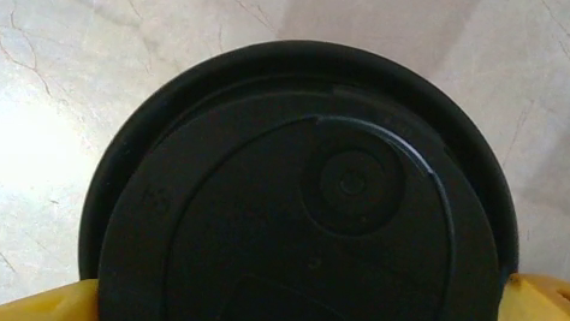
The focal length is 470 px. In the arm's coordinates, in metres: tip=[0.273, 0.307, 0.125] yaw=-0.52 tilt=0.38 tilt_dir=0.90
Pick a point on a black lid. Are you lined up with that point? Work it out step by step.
Black lid: pixel (302, 256)
Where the gripper would land: (308, 304)
Offset right in the image ≈ -0.001 m
Offset up in the image ≈ 0.013 m
Image right, in the arm's axes = (cos(yaw), sin(yaw)) = (cos(-0.52), sin(-0.52)) = (0.868, -0.497)
Image up, in the arm's axes = (-sin(yaw), cos(yaw)) = (0.497, 0.868)
Move = offset right × image right + offset up × image up = -0.001 × (0.868, -0.497) + 0.013 × (0.497, 0.868) = (0.006, 0.012) m
New position = tip + move = (0.273, 0.307) + (0.006, 0.012) = (0.279, 0.319) m
Length of the move = √(0.006² + 0.012²) = 0.013 m
Lined up (within 0.02 m)? 0.013 < 0.02, so yes
